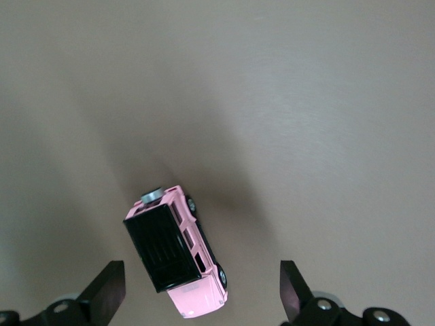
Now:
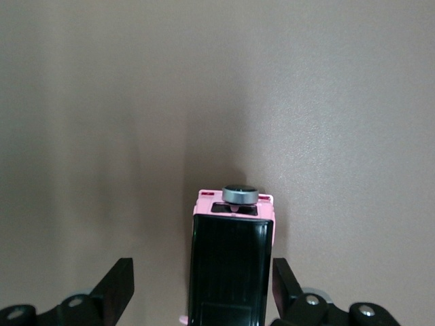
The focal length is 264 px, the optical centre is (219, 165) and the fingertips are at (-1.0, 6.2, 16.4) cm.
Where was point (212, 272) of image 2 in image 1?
[150, 249]
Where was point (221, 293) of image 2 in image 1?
[161, 259]
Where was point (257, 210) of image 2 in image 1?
[162, 200]
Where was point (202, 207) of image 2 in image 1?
[129, 214]
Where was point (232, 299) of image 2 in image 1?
[168, 259]
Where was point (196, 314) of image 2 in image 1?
[155, 279]
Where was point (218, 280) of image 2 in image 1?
[155, 253]
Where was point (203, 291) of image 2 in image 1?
[150, 262]
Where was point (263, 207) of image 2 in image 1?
[165, 197]
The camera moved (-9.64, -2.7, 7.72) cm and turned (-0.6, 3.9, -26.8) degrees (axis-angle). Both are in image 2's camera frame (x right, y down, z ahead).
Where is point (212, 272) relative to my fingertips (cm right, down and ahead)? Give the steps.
Match in image 1: (150, 249)
Lens distortion: small
Without the rotation = (150, 249) rotated by (0.6, -3.9, 26.8) degrees = (100, 203)
Disparity in x = 100 − 212 = -112 px
Pixels from centre = 100 − 219 = -119 px
Depth = (focal length × move right − pixels from centre × move ahead) ÷ disparity = (264 × (-9.64) − (-119) × 7.72) ÷ (-112) = (-2544.96 − (-918.68)) ÷ (-112) = -1626.28 ÷ (-112) = 14.5 cm
Right of the camera = (x − centre x) × depth ÷ focal length = (212 − 219) × 14.5 ÷ 264 = -0.4 cm
Down from the camera = (y − centre y) × depth ÷ focal length = (272 − 165) × 14.5 ÷ 264 = 5.9 cm
Offset = (right, down, depth) − fingertips = (-0.4, 5.9, 14.5) − (-1.0, 6.2, 16.4) = (0.6, -0.3, -1.9) cm
Between the fingers? yes
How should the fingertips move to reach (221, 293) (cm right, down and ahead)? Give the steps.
Match in image 1: (161, 259)
Lens distortion: small
Without the rotation = (161, 259) rotated by (0.6, -3.9, 26.8) degrees = (106, 217)
Disparity in x = 106 − 221 = -115 px
Pixels from centre = 106 − 219 = -113 px
Depth = (focal length × move right − pixels from centre × move ahead) ÷ disparity = (264 × (-9.64) − (-113) × 7.72) ÷ (-115) = (-2544.96 − (-872.36)) ÷ (-115) = -1672.6 ÷ (-115) = 14.5 cm
Right of the camera = (x − centre x) × depth ÷ focal length = (221 − 219) × 14.5 ÷ 264 = 0.1 cm
Down from the camera = (y − centre y) × depth ÷ focal length = (293 − 165) × 14.5 ÷ 264 = 7.0 cm
Offset = (right, down, depth) − fingertips = (0.1, 7.0, 14.5) − (-1.0, 6.2, 16.4) = (1.1, 0.8, -1.9) cm
Between the fingers? yes
